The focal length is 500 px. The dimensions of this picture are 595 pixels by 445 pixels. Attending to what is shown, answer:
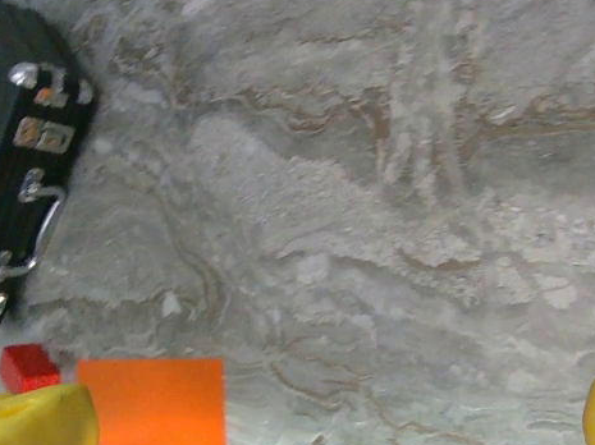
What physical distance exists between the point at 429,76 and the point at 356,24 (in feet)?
0.195

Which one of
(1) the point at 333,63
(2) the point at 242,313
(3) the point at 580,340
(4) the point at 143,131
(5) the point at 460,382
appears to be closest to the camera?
(3) the point at 580,340

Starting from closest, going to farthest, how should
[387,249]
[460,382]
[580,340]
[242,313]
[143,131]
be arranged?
[580,340] → [460,382] → [387,249] → [242,313] → [143,131]

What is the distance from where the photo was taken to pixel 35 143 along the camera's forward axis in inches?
17.49

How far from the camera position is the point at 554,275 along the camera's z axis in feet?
0.606

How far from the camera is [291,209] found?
28.6 centimetres

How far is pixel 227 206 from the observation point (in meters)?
0.325

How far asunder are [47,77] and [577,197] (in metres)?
0.411

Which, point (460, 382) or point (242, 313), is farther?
point (242, 313)

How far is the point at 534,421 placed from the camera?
18.5cm

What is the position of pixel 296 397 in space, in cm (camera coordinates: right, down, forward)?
(0.0, 9.3, 26.9)

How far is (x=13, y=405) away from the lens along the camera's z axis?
8.7cm

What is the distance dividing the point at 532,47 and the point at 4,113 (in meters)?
0.406

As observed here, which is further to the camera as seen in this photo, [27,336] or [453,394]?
[27,336]

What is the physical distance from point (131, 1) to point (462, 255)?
382 millimetres

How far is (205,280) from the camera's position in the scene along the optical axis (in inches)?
13.08

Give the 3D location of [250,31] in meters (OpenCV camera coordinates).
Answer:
(-0.030, -0.125, 0.327)

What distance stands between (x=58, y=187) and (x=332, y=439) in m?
0.362

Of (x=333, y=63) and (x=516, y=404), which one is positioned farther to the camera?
(x=333, y=63)

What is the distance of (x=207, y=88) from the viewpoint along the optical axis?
35.3 cm

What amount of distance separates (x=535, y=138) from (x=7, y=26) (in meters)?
0.481

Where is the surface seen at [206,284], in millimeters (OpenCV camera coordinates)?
(-59, 40, 332)

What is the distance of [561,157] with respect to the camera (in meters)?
0.187
